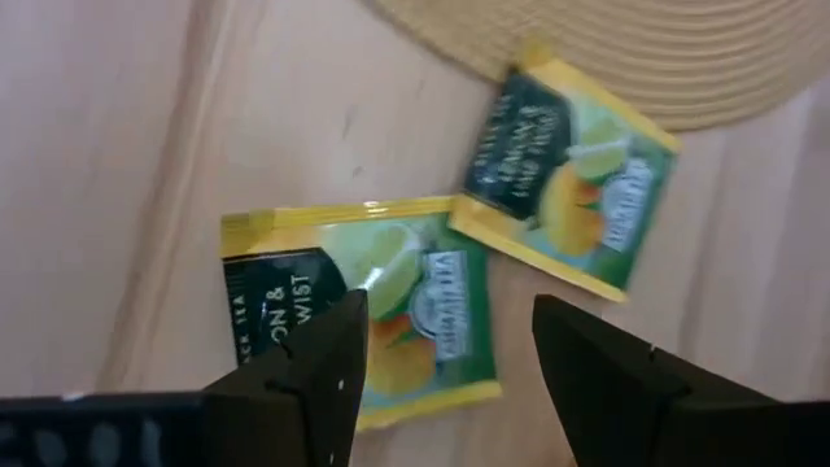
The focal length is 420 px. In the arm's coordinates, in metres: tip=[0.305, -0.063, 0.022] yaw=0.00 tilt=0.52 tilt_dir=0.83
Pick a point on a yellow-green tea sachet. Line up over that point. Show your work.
Yellow-green tea sachet: pixel (304, 253)
Spot straight below the gripper: (429, 303)
Offset right in the picture ≈ -0.037 m
Offset up in the picture ≈ 0.015 m
Picture right, in the arm's axes = (cos(yaw), sin(yaw)) = (cos(0.00), sin(0.00)) = (1.000, 0.000)
Picture up, in the arm's axes = (-sin(yaw), cos(yaw)) = (0.000, 1.000)
Move = offset right · picture right + offset up · picture up = -0.037 · (1.000, 0.000) + 0.015 · (0.000, 1.000) = (-0.037, 0.015) m
New position = tip + move = (0.305, -0.063) + (-0.037, 0.015) = (0.268, -0.048) m
Distance to move = √((-0.037)² + 0.015²) = 0.040 m
Already lined up (within 0.02 m)? 0.040 ≥ 0.02, so no
